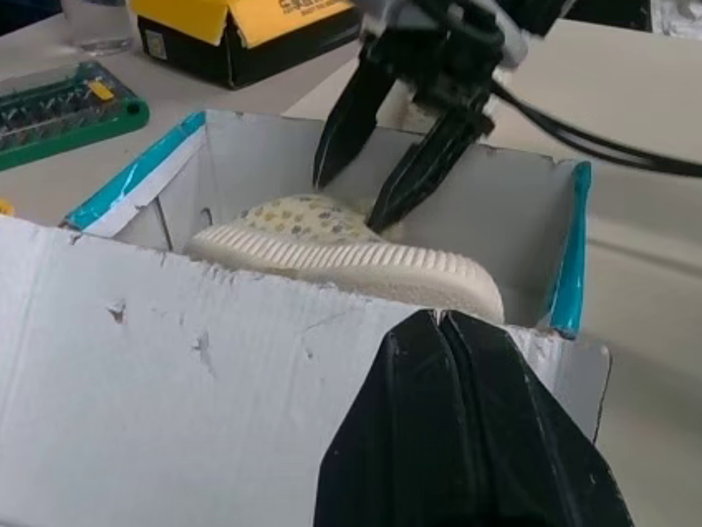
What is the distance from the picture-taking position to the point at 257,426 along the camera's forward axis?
8.92 inches

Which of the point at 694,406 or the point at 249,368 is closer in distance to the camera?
the point at 249,368

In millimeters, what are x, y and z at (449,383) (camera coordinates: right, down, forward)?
(11, 13, 70)

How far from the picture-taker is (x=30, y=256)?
0.844 ft

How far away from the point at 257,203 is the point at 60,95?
10.64 inches

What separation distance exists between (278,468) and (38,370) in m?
0.101

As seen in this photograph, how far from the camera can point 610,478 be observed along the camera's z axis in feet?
0.205

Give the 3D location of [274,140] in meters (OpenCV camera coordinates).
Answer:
(-0.040, -0.065, 0.351)

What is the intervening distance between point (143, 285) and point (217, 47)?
0.389 m

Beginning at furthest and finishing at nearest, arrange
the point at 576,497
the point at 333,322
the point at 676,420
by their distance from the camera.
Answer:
the point at 676,420 → the point at 333,322 → the point at 576,497

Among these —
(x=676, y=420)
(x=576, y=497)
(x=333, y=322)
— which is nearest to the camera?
(x=576, y=497)

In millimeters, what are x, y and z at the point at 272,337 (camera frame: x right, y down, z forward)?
(-28, 27, 232)

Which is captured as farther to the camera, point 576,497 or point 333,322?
point 333,322

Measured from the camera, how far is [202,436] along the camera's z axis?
0.230m

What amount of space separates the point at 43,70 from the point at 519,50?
51.5cm

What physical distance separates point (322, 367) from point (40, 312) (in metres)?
0.113

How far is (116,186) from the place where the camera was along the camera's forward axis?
306 millimetres

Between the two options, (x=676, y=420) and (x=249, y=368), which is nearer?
(x=249, y=368)

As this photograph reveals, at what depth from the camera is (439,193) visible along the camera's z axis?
336mm

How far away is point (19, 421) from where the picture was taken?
0.246m

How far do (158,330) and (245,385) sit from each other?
0.040 m

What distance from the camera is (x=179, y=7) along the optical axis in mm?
588

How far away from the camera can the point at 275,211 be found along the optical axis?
12.35 inches
